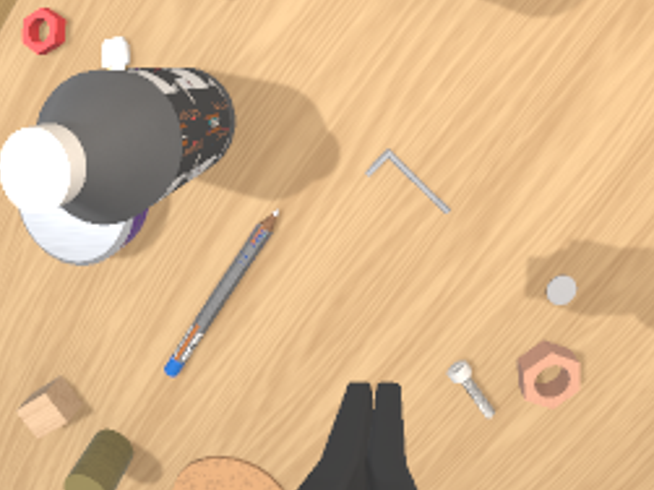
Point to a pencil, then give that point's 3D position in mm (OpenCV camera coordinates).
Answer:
[220,295], at (-69, 32, 384)

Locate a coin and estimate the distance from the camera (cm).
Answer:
[561,290], 37.5 cm

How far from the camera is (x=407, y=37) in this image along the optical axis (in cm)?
33.9

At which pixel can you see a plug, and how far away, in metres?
(115, 53), 0.347 metres

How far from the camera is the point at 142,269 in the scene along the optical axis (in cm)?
39.4

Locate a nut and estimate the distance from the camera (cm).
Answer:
(556, 384), 38.9 cm

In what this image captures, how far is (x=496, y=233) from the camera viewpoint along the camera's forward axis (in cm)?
36.9

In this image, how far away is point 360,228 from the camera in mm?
375

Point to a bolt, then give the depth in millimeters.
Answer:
(462, 376), 383 millimeters

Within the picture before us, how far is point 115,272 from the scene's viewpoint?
1.300ft

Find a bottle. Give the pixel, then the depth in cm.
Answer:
[118, 142], 22.1 cm

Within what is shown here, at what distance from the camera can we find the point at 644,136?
0.344 meters
